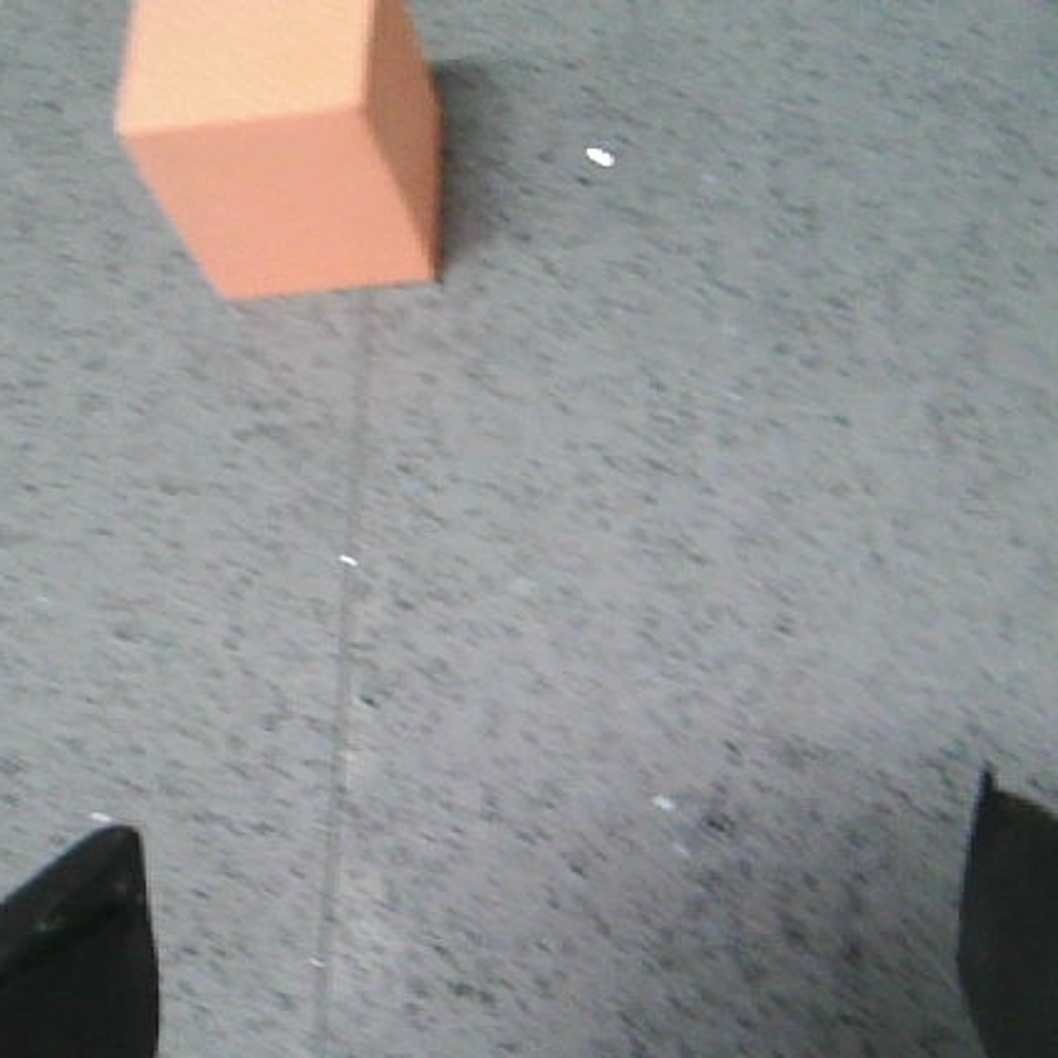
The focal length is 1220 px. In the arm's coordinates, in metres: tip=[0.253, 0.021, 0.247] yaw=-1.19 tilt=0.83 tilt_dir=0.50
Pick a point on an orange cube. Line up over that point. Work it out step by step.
Orange cube: pixel (276, 117)
Spot straight below the gripper: (661, 1048)
Error right in the image ≈ -0.071 m
Error up in the image ≈ 0.192 m
Image right, in the arm's axes = (cos(yaw), sin(yaw)) = (cos(-1.19), sin(-1.19)) = (0.372, -0.928)
Image up, in the arm's axes = (-sin(yaw), cos(yaw)) = (0.928, 0.372)
Move = error right · image right + error up · image up = -0.071 · (0.372, -0.928) + 0.192 · (0.928, 0.372) = (0.152, 0.137) m
Target = tip + move = (0.253, 0.021) + (0.152, 0.137) = (0.405, 0.158) m
Distance to move = √(0.152² + 0.137²) = 0.205 m
Lined up before moving (within 0.02 m)? 0.205 ≥ 0.02, so no
